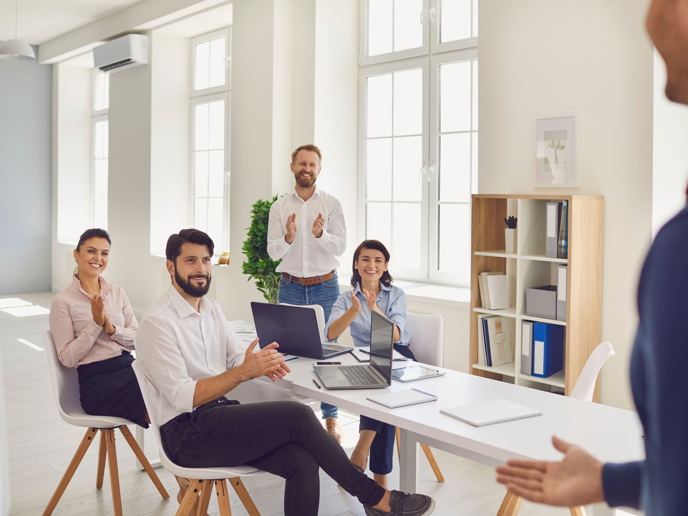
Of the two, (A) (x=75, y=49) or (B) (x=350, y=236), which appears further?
(A) (x=75, y=49)

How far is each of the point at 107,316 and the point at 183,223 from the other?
5163 millimetres

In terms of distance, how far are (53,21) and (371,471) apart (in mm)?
7939

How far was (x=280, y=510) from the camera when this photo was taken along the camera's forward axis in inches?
121

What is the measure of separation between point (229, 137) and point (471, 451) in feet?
18.9

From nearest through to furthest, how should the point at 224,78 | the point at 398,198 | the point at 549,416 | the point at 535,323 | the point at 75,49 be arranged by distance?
the point at 549,416, the point at 535,323, the point at 398,198, the point at 224,78, the point at 75,49

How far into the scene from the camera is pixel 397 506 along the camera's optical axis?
2472 mm

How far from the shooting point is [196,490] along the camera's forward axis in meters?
2.34

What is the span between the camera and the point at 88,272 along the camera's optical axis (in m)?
3.23

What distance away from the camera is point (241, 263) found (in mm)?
6156

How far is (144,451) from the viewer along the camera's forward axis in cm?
381

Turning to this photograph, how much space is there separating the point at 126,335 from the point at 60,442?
4.01 feet

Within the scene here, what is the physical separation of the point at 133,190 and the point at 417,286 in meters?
4.49

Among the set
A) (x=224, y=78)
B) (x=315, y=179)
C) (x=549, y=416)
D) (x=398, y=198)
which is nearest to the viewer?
(x=549, y=416)

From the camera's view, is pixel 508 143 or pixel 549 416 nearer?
pixel 549 416

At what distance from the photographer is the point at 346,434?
160 inches

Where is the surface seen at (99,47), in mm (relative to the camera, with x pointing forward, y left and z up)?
(8160, 3064, 2637)

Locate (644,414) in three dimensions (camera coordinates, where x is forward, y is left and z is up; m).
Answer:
(0.75, -0.34, -0.18)

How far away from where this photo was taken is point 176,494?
3.27 meters

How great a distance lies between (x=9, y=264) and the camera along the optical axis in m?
9.98

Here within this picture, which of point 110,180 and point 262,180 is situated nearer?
point 262,180

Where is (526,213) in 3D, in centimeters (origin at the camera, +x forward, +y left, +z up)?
(377, -104, 26)

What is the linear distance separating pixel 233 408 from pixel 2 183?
891cm
